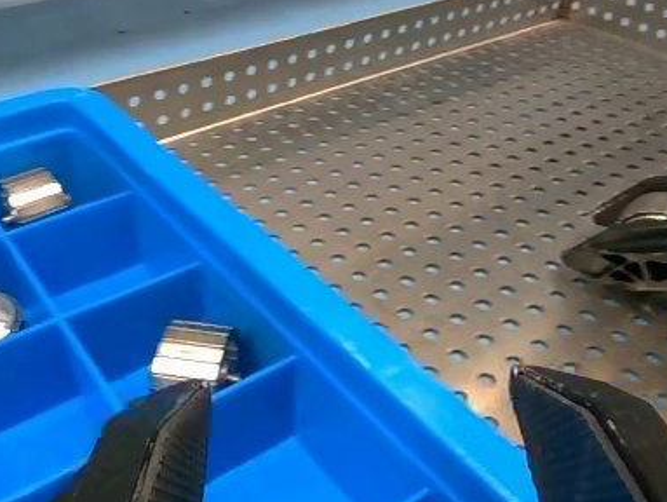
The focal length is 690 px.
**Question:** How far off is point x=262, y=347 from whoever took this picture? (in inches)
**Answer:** 8.7 in

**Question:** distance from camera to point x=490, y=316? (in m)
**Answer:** 0.287 m

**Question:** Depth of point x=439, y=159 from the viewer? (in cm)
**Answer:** 38.8 cm

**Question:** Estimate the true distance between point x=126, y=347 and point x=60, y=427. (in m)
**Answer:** 0.035 m

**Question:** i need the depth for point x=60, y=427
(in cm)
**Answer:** 22.4 cm

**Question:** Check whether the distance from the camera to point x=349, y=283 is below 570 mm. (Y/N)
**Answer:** Y

